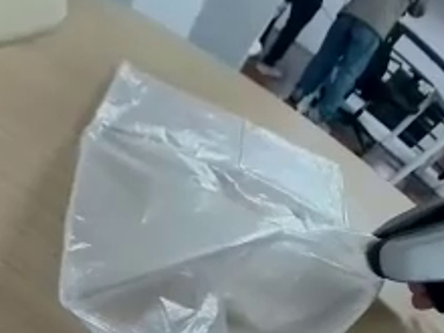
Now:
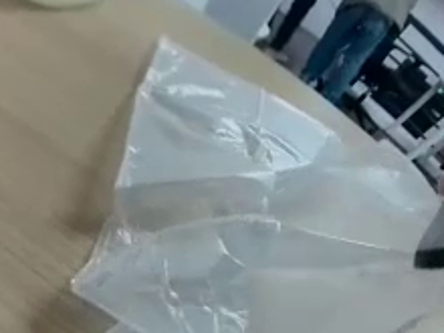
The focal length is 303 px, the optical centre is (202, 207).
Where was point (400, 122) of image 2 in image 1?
[396, 133]
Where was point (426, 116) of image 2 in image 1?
[422, 125]
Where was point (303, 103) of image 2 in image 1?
[301, 141]
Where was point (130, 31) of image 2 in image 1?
[85, 61]
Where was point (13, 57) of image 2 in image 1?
out of view
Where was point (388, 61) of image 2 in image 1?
[384, 73]
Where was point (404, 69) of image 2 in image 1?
[399, 80]
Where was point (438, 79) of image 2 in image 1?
[433, 88]
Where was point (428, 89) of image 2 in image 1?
[424, 99]
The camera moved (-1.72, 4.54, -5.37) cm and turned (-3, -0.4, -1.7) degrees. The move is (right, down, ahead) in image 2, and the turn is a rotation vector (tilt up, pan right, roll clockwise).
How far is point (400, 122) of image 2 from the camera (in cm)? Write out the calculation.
Same point in image 1: (396, 133)
Lens distortion: too large to triangulate
Depth by eye ≈ 252.8 cm
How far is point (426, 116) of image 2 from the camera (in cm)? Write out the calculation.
Same point in image 1: (422, 125)
Lens distortion: too large to triangulate
Depth by eye ≈ 244.1 cm
